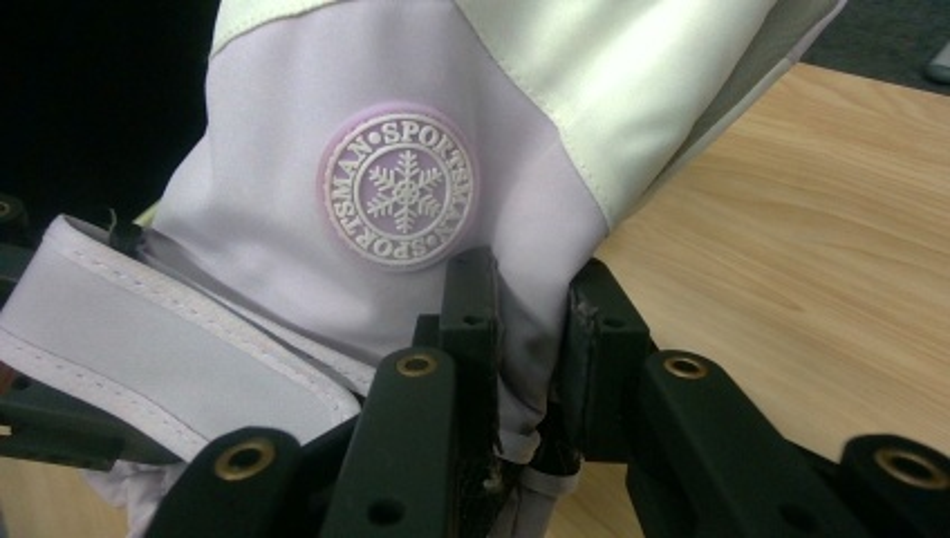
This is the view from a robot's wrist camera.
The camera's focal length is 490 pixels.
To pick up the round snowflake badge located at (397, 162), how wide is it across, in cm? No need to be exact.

3 centimetres

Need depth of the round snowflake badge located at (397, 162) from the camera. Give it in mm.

89 millimetres

